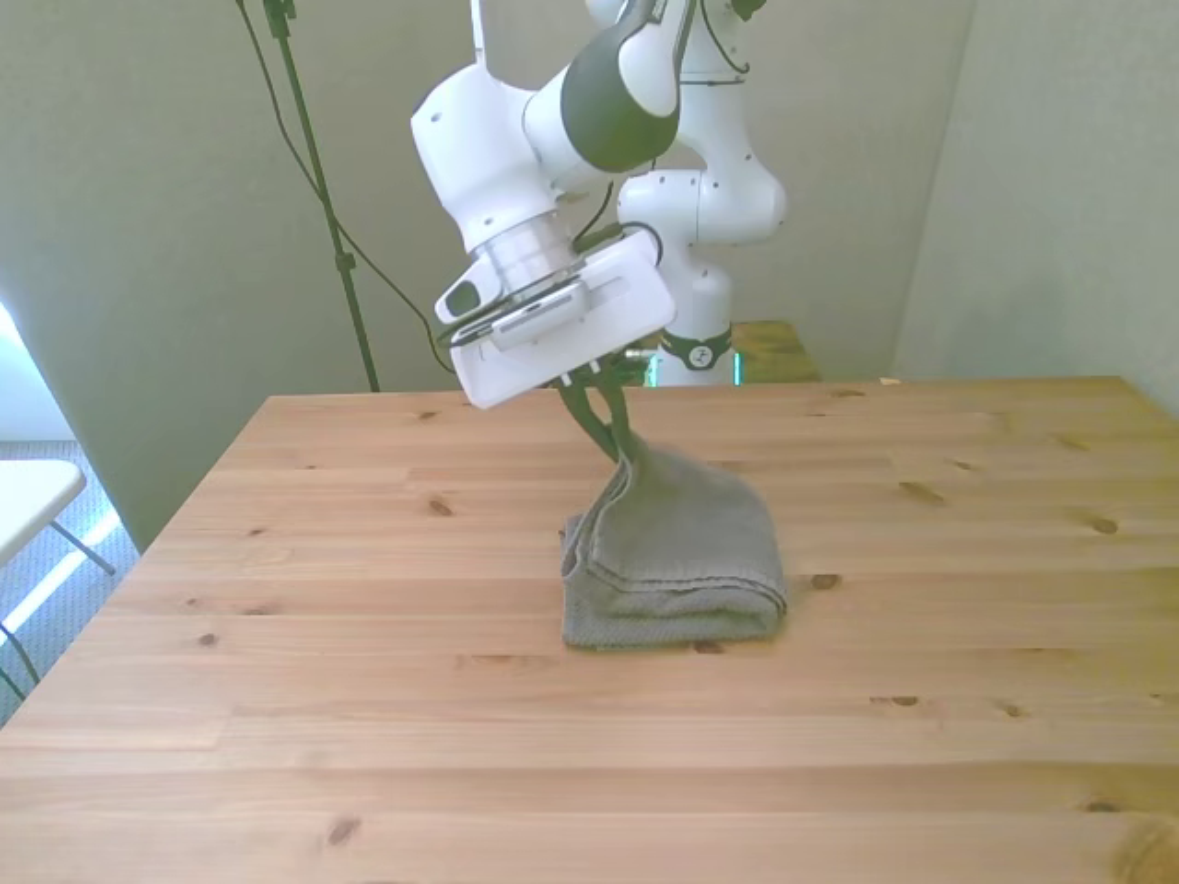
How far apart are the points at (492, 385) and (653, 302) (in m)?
0.157
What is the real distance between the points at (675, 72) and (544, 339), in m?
0.239
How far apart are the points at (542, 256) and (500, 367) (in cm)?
10.6
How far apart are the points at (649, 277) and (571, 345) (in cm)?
8.7
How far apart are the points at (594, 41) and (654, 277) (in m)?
0.182
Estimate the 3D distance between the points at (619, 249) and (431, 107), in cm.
18.1
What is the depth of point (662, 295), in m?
0.608
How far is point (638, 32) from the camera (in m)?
0.568
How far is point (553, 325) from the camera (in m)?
0.624
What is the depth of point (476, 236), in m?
0.590
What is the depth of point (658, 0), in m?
0.599
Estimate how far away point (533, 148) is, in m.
0.613
